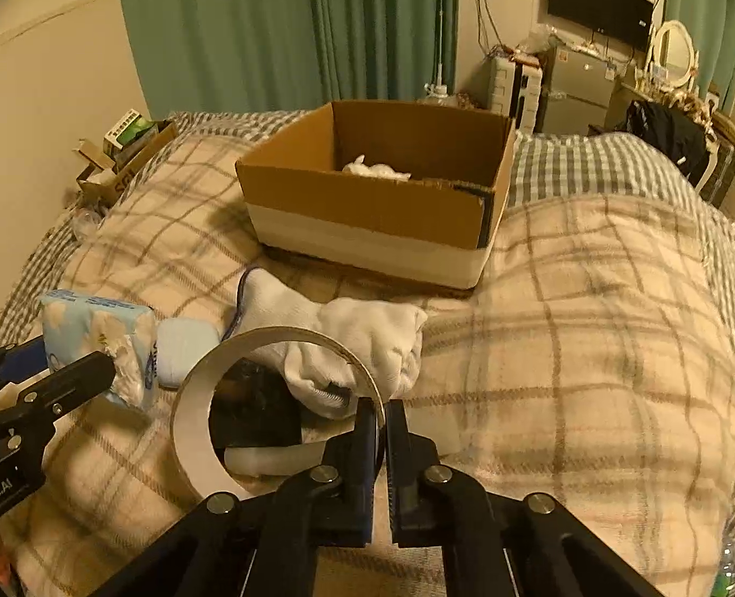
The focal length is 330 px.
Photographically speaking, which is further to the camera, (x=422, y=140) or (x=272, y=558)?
(x=422, y=140)

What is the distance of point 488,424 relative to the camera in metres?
0.148

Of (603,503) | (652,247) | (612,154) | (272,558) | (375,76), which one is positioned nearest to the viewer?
(272,558)

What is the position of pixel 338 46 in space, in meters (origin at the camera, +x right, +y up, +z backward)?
(-0.215, 1.725, -1.790)

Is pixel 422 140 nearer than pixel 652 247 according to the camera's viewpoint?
No

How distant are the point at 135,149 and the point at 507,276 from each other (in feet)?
2.137

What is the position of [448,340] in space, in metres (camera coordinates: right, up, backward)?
(0.051, -0.026, -0.204)

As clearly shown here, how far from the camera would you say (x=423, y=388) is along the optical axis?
0.180 meters

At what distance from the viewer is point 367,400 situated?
4.56 inches

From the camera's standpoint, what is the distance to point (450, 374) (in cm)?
17.9

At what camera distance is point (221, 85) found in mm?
1048

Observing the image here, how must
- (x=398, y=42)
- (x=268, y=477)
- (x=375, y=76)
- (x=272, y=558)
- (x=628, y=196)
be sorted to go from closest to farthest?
(x=272, y=558), (x=268, y=477), (x=628, y=196), (x=398, y=42), (x=375, y=76)

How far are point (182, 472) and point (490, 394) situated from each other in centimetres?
14.9

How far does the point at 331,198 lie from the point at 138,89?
0.905 metres

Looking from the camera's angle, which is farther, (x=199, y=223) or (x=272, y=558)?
(x=199, y=223)

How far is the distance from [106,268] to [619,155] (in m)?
0.605

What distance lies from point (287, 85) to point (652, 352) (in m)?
2.001

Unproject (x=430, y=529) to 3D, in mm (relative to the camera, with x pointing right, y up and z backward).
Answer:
(14, -51, -59)

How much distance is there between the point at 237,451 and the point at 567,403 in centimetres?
17.5

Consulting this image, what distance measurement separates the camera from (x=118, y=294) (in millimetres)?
218

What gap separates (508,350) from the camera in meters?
0.174

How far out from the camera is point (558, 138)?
44.9 cm

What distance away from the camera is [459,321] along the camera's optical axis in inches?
8.43
